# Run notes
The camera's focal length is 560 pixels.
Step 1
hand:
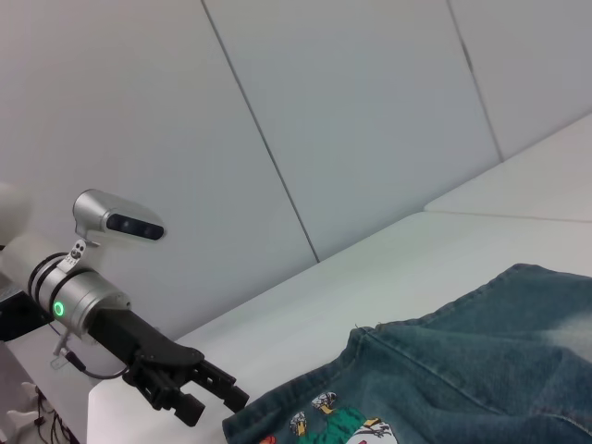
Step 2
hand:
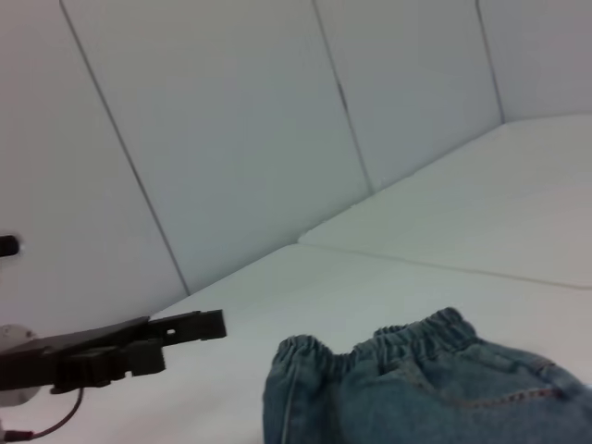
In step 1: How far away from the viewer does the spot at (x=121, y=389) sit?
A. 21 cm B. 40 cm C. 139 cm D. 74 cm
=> D
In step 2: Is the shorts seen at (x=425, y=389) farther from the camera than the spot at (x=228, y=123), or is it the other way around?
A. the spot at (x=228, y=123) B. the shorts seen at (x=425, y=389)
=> A
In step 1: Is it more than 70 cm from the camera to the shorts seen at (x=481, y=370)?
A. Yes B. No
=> B
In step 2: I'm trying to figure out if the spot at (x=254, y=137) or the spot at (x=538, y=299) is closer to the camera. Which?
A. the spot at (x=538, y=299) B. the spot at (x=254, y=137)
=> A
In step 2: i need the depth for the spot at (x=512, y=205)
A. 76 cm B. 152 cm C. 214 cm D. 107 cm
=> A
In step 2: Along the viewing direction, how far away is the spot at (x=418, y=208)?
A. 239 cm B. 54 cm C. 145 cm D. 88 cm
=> D
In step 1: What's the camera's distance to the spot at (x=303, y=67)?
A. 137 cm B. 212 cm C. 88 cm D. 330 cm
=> C
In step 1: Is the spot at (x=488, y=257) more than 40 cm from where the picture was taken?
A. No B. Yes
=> B
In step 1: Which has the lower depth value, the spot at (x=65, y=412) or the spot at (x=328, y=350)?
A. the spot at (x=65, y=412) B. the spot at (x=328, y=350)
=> B
